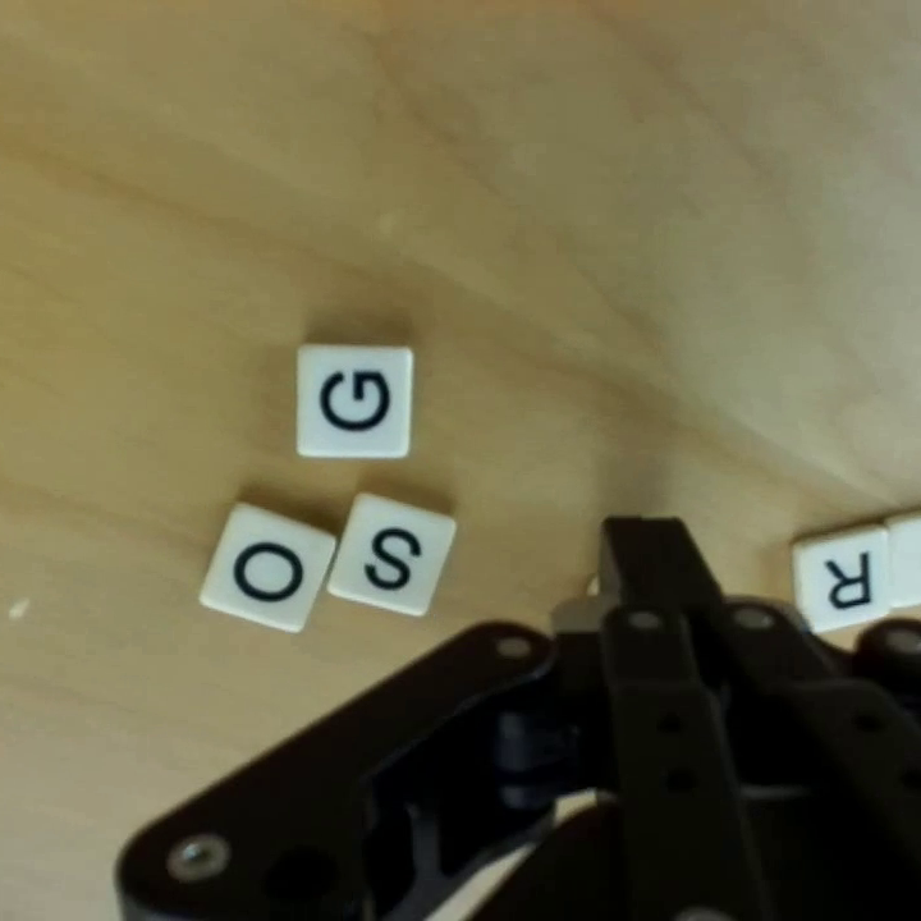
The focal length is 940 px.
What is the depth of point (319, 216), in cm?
15.0
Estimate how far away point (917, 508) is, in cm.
18.7
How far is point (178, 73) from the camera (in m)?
0.141
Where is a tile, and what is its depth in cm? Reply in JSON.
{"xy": [261, 586], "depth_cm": 16.0}
